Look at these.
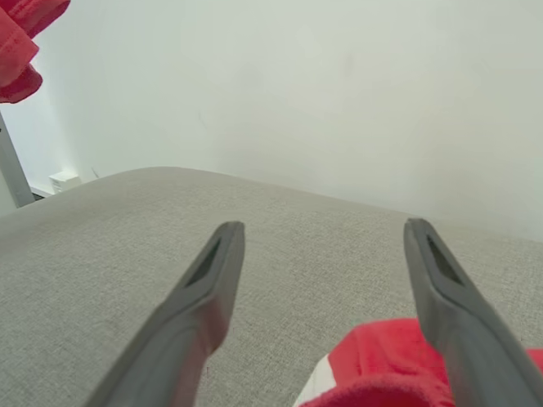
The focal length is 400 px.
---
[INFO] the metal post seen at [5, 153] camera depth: 1104 mm
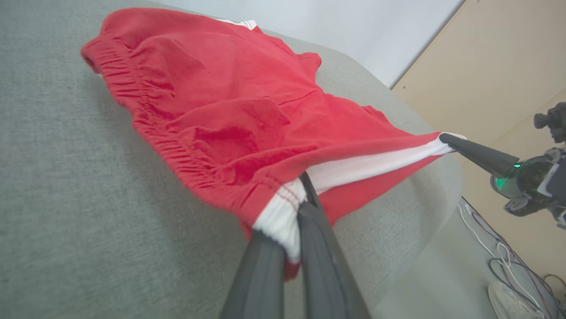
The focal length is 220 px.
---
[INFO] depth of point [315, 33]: 720 mm
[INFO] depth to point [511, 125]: 875 mm
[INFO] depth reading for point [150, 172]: 143 mm
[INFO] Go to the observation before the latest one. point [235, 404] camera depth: 196 mm
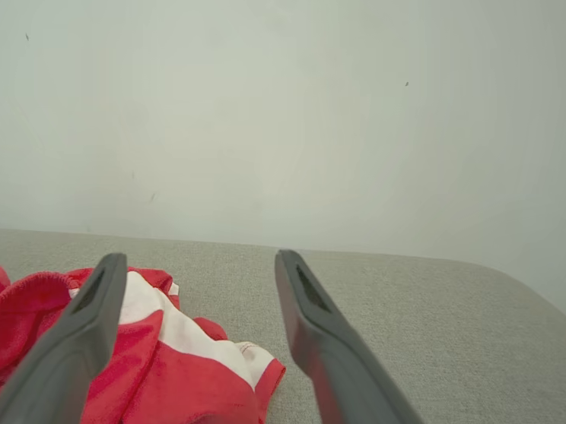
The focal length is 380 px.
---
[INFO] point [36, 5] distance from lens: 521 mm
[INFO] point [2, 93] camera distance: 547 mm
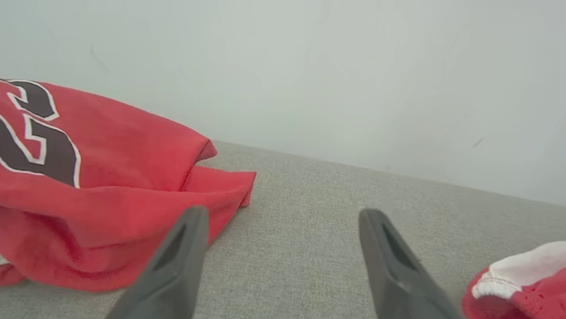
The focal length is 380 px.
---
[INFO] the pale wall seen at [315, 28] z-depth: 534 mm
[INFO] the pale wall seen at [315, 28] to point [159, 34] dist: 218 mm
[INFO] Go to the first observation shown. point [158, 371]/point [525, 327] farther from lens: point [525, 327]
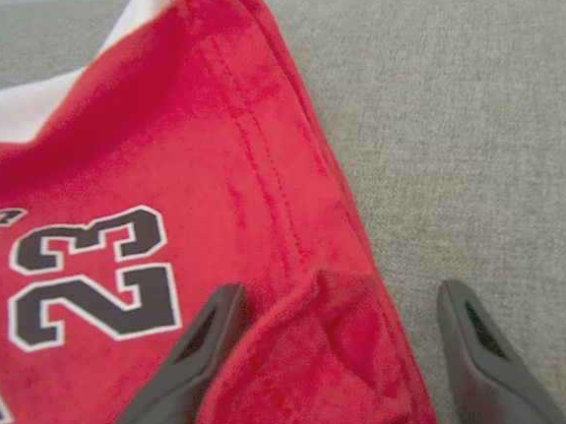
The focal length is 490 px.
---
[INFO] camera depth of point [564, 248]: 89 mm
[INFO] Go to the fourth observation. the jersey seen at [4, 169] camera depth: 165 mm
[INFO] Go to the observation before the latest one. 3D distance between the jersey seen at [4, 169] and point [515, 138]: 620 mm
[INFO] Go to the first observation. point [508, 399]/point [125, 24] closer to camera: point [508, 399]
